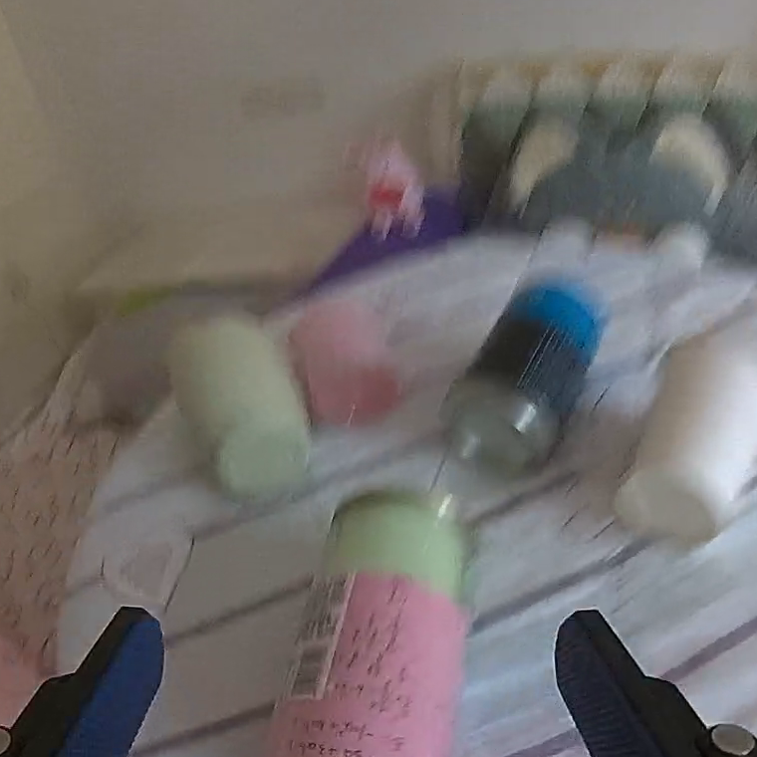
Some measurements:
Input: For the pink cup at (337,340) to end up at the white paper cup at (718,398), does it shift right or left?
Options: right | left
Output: right
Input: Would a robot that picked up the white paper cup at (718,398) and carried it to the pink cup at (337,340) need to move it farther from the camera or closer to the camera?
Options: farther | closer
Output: farther
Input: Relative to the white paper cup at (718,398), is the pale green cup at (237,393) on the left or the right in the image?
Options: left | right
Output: left
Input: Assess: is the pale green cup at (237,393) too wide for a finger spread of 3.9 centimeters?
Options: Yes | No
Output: Yes
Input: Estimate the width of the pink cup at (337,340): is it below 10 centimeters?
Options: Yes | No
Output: Yes
